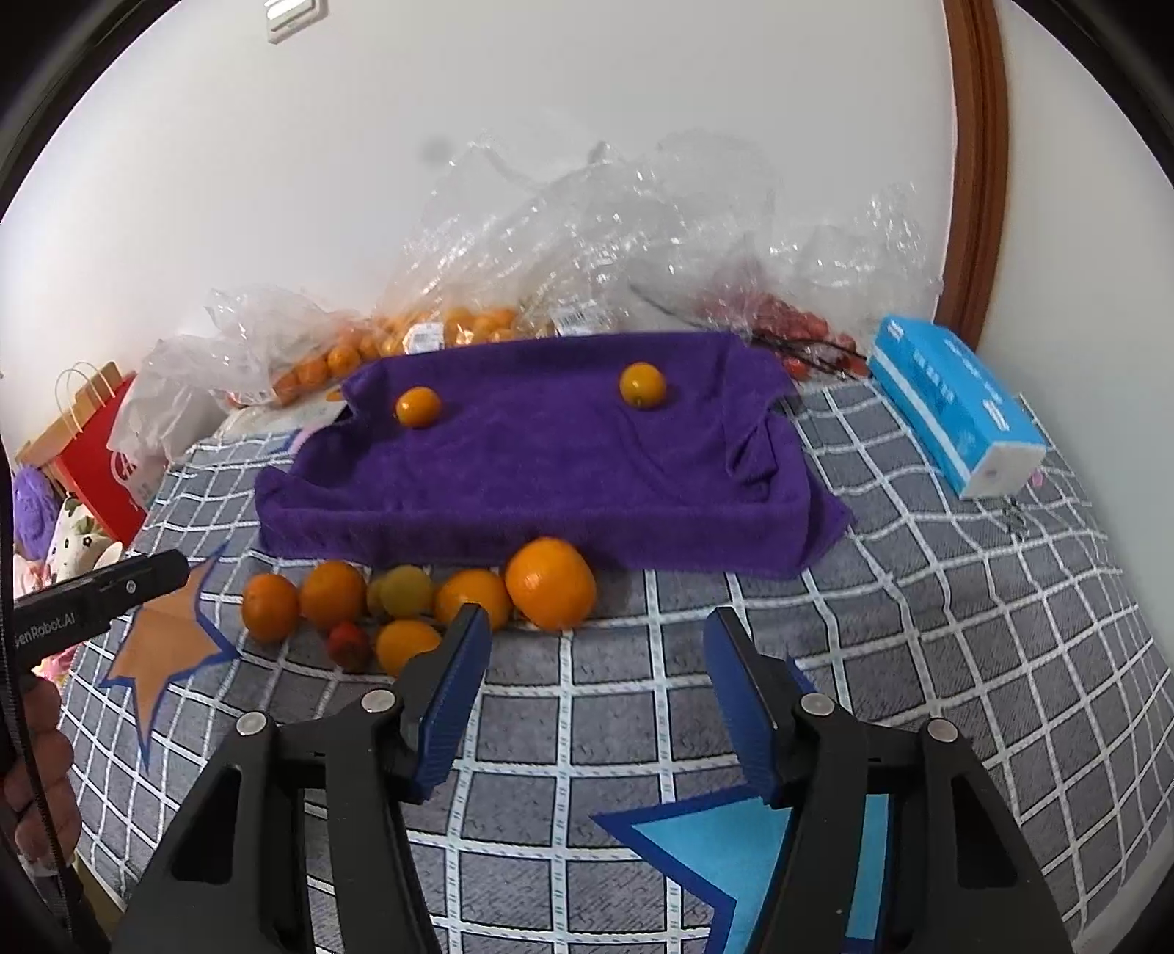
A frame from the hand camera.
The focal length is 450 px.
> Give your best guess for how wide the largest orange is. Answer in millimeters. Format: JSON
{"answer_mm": 39}
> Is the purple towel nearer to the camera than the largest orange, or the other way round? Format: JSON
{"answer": "largest orange"}
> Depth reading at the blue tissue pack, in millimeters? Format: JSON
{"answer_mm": 229}
